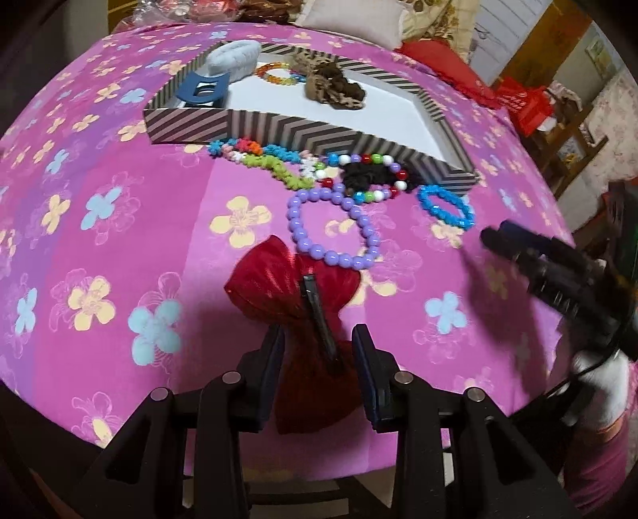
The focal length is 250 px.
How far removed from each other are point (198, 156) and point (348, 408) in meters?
0.208

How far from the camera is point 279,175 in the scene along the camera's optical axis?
0.568ft

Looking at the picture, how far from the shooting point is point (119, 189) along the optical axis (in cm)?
13.9

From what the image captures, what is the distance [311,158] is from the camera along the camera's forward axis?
183mm

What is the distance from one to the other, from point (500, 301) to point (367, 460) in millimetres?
193

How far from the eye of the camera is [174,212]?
145 millimetres

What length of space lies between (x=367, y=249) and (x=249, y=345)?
10.3 centimetres

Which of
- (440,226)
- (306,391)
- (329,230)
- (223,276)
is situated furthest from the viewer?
(440,226)

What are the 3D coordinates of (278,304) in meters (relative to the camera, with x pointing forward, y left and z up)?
(0.130, 0.022, -0.020)

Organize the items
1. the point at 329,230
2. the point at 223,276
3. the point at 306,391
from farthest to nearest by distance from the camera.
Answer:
1. the point at 329,230
2. the point at 223,276
3. the point at 306,391

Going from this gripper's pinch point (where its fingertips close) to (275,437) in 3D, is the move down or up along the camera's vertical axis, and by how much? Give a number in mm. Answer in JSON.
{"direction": "down", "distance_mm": 58}

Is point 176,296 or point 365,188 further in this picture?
point 365,188

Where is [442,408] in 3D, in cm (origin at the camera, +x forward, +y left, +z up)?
(6.1, -3.9, -4.4)

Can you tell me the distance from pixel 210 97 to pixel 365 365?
0.238m

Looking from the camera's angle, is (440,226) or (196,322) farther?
(440,226)

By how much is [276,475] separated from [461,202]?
287mm

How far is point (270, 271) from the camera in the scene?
0.438 feet

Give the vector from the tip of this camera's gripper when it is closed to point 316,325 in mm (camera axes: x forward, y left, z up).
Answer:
(-6, 1, 5)

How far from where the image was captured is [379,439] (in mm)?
122

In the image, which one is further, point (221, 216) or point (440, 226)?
point (440, 226)

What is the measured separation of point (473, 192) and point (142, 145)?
0.373 m

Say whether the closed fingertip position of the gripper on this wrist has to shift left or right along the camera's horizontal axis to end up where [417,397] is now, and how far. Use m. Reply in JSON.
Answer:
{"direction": "right", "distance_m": 0.030}

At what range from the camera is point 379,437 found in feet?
0.401

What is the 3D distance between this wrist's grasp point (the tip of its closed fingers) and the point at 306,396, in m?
0.036

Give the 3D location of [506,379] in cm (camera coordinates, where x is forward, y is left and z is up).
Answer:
(16.3, -17.7, -10.5)

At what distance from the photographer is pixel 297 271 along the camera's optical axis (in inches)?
5.48

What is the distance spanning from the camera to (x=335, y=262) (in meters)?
0.149
